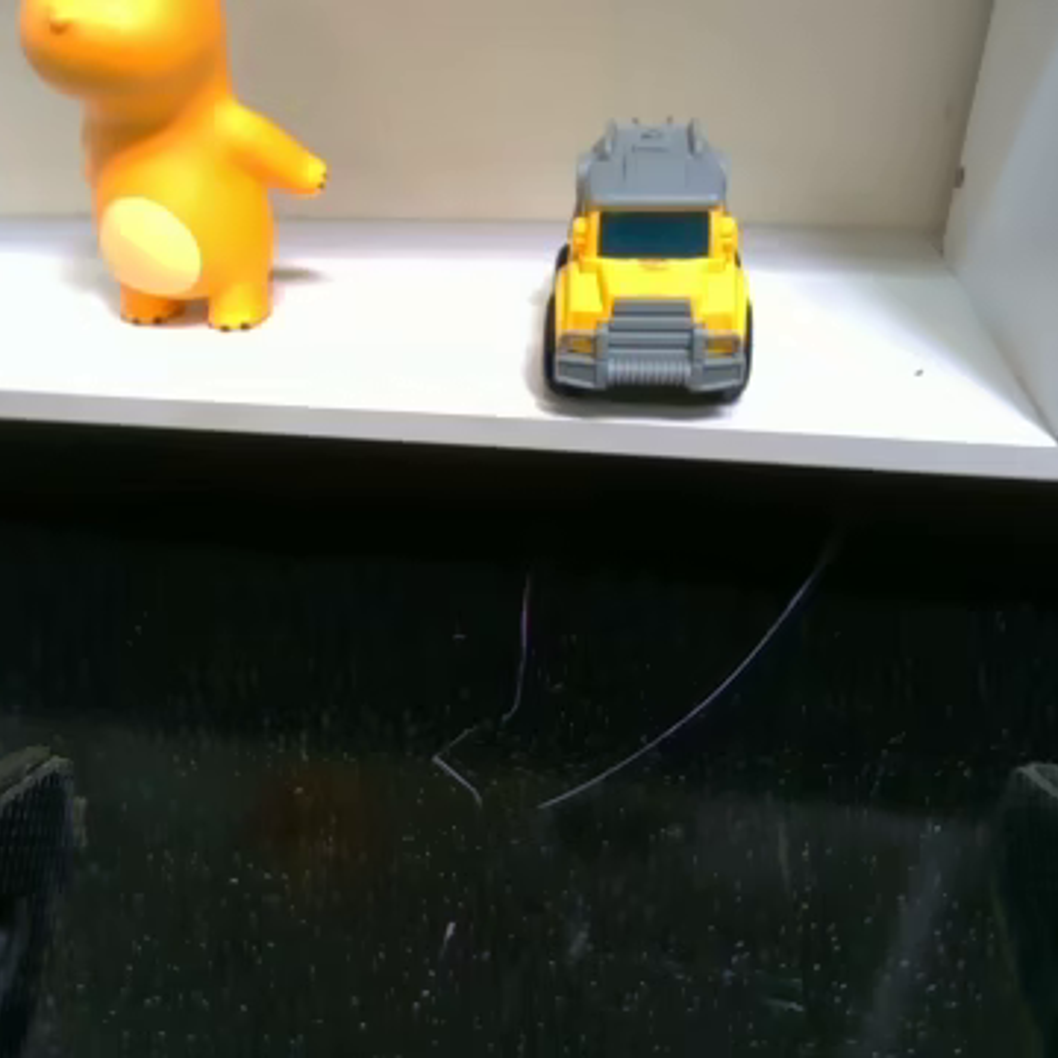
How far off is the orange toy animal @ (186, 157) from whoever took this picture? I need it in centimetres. It's roughly 32.6cm from the lens.
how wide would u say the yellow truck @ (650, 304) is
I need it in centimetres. I'd put it at 5.2cm.
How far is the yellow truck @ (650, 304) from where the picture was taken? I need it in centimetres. 26.9cm or so.
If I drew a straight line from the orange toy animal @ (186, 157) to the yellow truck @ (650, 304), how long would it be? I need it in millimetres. 172mm
